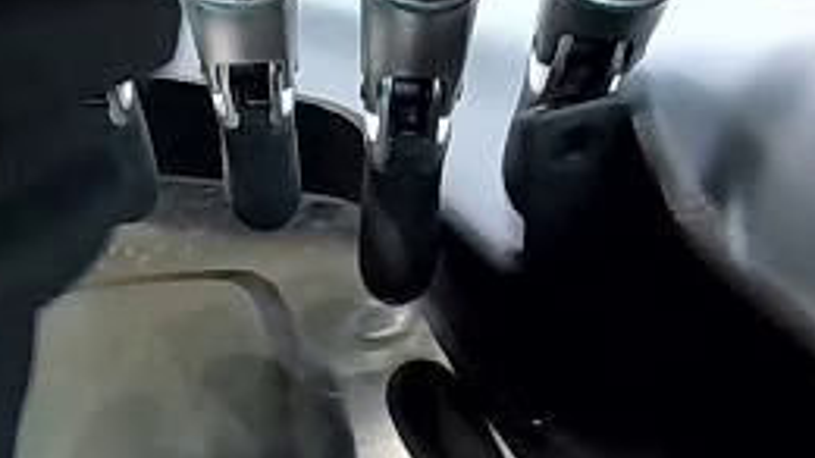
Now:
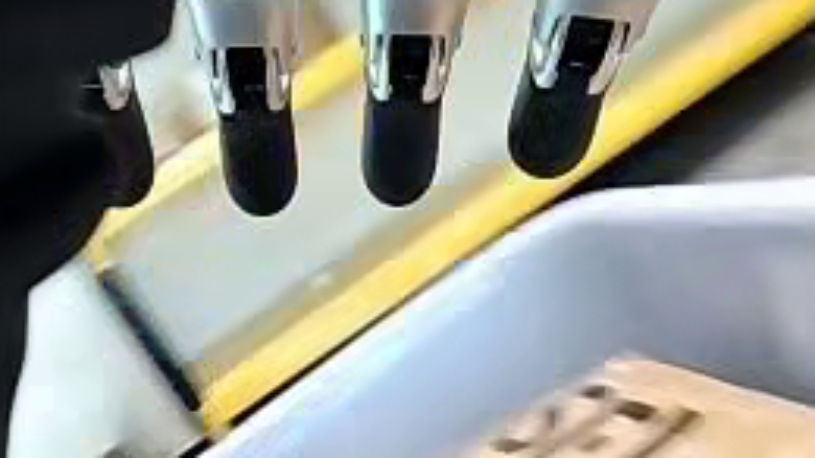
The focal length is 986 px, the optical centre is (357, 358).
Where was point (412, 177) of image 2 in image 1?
moved
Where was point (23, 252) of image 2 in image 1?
on the gripper
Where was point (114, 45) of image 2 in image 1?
on the gripper
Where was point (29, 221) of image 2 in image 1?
on the gripper
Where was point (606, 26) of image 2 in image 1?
on the gripper
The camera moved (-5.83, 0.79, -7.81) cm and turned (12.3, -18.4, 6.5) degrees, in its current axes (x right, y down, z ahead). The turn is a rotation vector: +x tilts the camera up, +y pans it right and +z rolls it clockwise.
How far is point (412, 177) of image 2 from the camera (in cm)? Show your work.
Same point in image 1: it moved, so can't triangulate
Depth ≈ 19.8 cm
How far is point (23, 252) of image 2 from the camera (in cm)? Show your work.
Same point in image 1: it moves with the camera, so can't triangulate
Depth ≈ 6.5 cm
